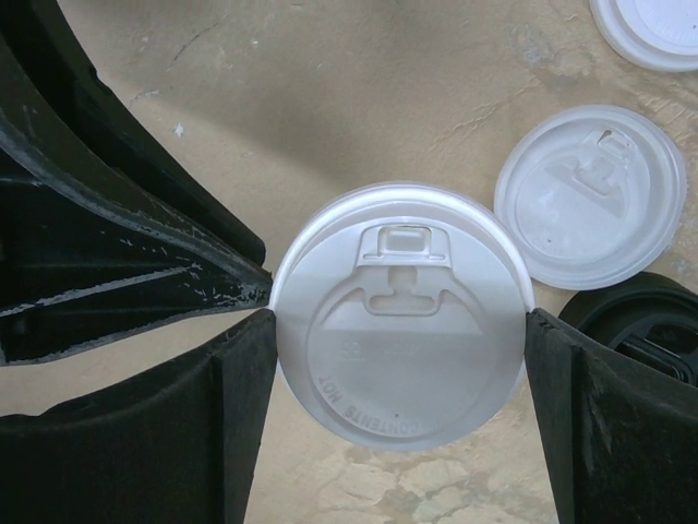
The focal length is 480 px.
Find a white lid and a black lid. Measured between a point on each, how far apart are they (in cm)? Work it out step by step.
White lid: pixel (591, 185), depth ≈ 24.3 cm
Black lid: pixel (646, 317), depth ≈ 22.7 cm
Offset in the image plane ≈ 6.9 cm
Depth offset = 24.3 - 22.7 = 1.6 cm
Total distance = √(offset in the image plane² + depth offset²) = √(6.9² + 1.6²) = 7.1 cm
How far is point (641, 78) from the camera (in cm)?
23.3
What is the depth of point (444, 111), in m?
0.240
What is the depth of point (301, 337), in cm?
14.4
